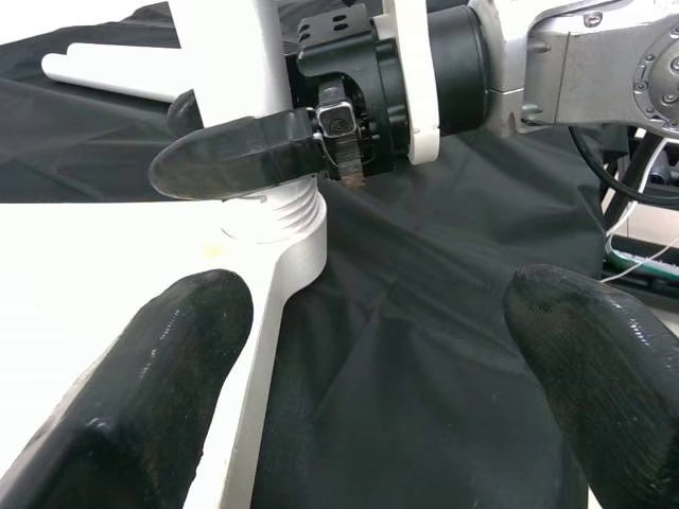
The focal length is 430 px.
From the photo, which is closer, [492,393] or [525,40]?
[525,40]

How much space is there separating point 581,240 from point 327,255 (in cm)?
15.6

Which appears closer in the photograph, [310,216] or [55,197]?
[310,216]

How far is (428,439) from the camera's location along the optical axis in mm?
178

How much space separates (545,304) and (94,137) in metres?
0.357

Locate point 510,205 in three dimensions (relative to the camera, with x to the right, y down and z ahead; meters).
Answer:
(0.113, -0.032, 0.283)

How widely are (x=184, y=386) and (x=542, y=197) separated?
27.5 cm

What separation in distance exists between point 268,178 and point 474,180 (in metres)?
0.189

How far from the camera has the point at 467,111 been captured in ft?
0.521

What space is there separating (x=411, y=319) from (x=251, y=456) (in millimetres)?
100

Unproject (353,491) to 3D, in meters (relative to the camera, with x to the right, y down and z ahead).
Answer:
(0.006, 0.092, 0.165)

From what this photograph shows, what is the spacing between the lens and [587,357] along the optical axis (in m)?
0.071

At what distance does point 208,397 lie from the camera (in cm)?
7.8

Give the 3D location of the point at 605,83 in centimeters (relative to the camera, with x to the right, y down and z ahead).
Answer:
(9.4, -6.1, 15.1)

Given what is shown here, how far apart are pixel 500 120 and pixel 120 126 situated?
0.998 ft

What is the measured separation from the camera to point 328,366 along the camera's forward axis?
0.202m

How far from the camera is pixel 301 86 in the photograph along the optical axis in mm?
164

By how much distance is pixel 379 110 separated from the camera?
15.1 centimetres

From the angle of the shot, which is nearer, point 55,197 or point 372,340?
point 372,340

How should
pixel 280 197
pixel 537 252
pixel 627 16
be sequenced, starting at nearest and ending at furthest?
pixel 627 16, pixel 280 197, pixel 537 252

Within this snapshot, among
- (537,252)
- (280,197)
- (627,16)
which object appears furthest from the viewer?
(537,252)

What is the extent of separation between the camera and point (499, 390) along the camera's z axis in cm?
19.1

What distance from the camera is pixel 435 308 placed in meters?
0.224
